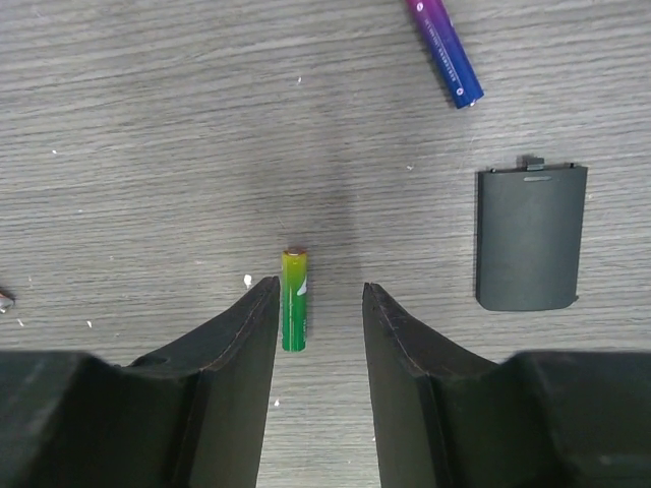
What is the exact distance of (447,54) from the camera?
5.27 inches

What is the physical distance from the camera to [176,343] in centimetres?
8.8

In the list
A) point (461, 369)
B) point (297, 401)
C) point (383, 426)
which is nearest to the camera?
point (461, 369)

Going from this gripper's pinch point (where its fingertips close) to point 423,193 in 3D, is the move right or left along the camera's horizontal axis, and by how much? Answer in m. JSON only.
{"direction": "right", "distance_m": 0.040}

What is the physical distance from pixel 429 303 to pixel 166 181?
0.12 metres

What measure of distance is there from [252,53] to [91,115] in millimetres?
71

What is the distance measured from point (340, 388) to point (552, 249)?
107mm

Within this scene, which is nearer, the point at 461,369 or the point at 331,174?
the point at 461,369

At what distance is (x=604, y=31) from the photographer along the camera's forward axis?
0.14 meters

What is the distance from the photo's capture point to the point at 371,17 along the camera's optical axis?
14.1 centimetres

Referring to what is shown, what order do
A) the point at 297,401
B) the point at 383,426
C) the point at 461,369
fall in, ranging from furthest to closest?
the point at 297,401 > the point at 383,426 > the point at 461,369

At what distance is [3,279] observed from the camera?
0.593 ft

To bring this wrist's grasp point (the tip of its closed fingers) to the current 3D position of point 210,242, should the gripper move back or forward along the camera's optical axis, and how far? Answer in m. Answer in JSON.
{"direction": "forward", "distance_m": 0.018}

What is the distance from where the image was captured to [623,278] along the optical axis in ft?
0.52

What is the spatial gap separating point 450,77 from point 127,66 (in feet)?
0.40

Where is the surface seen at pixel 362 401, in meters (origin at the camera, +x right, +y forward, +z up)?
(0.016, 0.182, -0.072)

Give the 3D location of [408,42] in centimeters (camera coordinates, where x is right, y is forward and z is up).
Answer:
(2.9, 14.2, 7.2)

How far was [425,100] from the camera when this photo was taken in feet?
0.48

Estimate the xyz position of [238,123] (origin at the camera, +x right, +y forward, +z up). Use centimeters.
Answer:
(-3.4, 15.4, 4.7)

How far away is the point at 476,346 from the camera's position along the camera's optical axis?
17.0 centimetres

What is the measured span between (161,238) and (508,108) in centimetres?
14.7

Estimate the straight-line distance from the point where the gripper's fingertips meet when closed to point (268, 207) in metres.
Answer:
0.04

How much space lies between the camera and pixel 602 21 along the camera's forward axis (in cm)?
13.5

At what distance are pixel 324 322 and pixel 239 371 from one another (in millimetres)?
90

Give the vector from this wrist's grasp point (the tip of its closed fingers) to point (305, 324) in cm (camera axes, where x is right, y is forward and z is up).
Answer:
(-0.6, 2.0, -1.6)

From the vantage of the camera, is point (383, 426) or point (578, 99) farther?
point (578, 99)

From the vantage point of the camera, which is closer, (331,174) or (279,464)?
(331,174)
